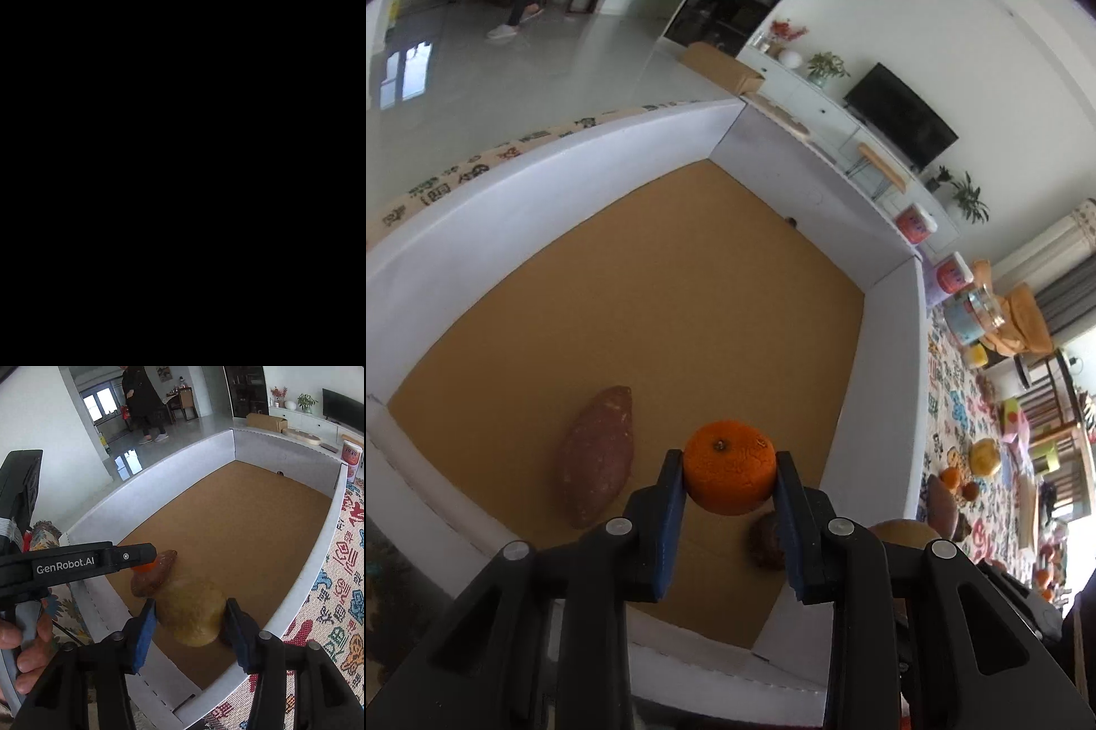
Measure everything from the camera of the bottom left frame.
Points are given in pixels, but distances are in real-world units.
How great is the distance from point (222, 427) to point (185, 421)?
1340 millimetres

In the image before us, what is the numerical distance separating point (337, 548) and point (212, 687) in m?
0.289

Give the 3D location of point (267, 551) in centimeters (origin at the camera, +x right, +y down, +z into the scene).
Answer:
(12.8, 0.4, 23.7)

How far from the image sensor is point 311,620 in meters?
0.162

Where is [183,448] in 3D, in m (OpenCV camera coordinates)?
(0.002, -0.209, 0.319)

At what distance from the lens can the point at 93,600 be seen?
0.497 ft

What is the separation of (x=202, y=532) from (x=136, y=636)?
0.763 ft

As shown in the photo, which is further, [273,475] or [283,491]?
[273,475]

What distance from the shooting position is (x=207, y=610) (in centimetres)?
9.3

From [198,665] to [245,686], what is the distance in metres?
0.064

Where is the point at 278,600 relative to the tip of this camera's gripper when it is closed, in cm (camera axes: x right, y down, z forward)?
(11.7, 2.2, 6.2)

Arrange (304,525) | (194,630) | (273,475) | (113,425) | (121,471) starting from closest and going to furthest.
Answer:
(194,630), (304,525), (273,475), (121,471), (113,425)

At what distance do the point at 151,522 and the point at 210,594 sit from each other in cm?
27.0

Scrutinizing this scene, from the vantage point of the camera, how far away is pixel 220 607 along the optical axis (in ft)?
0.318

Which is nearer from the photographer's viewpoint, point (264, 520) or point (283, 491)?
point (264, 520)

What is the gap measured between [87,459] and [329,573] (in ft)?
6.691

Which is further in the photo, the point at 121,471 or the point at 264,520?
the point at 121,471

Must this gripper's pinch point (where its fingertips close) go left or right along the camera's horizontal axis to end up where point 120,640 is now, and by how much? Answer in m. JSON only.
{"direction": "left", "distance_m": 0.038}

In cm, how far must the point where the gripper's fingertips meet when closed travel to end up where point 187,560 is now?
13.9

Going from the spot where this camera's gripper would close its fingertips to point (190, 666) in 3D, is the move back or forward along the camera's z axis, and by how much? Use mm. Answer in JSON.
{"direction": "forward", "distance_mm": 42}

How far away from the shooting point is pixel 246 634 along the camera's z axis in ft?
0.241

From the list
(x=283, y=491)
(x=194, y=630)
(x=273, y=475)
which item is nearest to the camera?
(x=194, y=630)

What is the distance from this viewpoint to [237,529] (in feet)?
0.908

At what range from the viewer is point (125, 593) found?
255 mm

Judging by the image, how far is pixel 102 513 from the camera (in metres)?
0.275

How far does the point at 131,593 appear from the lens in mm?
253

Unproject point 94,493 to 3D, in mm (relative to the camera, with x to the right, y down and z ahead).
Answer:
(-1032, -652, 1792)
